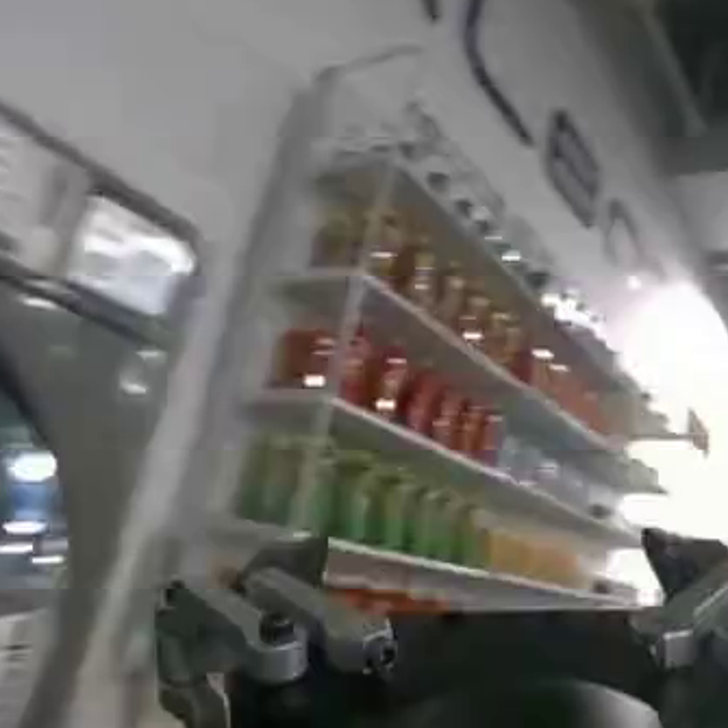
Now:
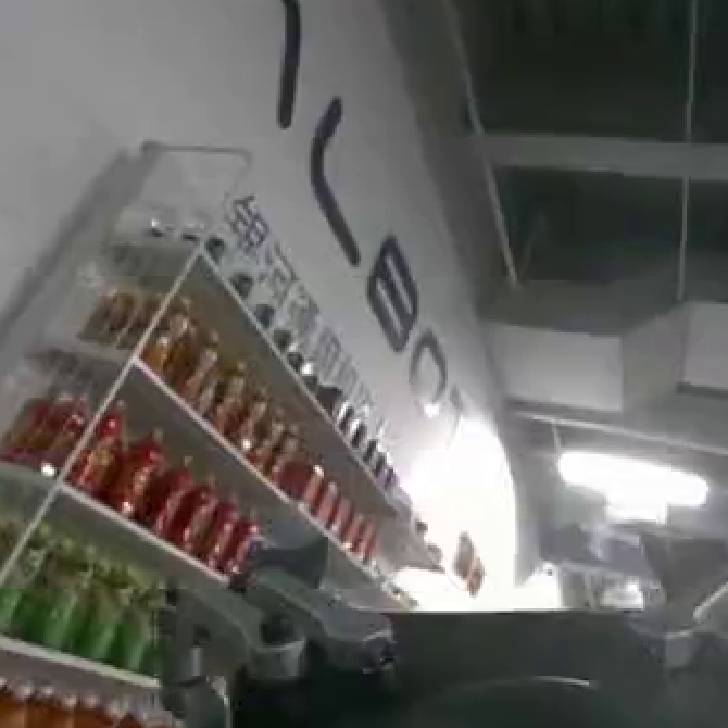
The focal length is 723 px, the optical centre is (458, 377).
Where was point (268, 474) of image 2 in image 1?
[500, 365]
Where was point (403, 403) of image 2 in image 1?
[604, 278]
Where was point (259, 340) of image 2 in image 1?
[464, 235]
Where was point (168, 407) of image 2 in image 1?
[402, 315]
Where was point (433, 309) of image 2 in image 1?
[616, 177]
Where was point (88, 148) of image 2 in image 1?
[272, 90]
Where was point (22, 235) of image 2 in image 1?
[240, 186]
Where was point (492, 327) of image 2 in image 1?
[679, 182]
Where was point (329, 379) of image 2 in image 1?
[532, 264]
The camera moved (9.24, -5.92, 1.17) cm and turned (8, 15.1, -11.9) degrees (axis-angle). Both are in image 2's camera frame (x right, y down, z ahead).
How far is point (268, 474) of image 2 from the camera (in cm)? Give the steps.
In image 1: (500, 365)
Lens distortion: small
With the camera's turn undone = (500, 365) rotated by (-8, -15.1, 11.9) degrees = (299, 456)
Parallax in x = 299 − 268 = 31 px
Pixels from centre = 299 − 458 = -159 px
Depth = (focal length × move right − pixels from centre × move ahead) / parallax = (723 × 9.24 − (-159) × 1.17) / 31 = (6680.52 − (-186.03)) / 31 = 6866.55 / 31 = 221.5 cm
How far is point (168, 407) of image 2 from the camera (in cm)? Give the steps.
In image 1: (402, 315)
Lens distortion: small
With the camera's turn undone = (402, 315) rotated by (-8, -15.1, 11.9) degrees = (208, 384)
Parallax in x = 208 − 168 = 40 px
Pixels from centre = 208 − 458 = -250 px
Depth = (focal length × move right − pixels from centre × move ahead) / parallax = (723 × 9.24 − (-250) × 1.17) / 40 = (6680.52 − (-292.5)) / 40 = 6973.02 / 40 = 174.3 cm
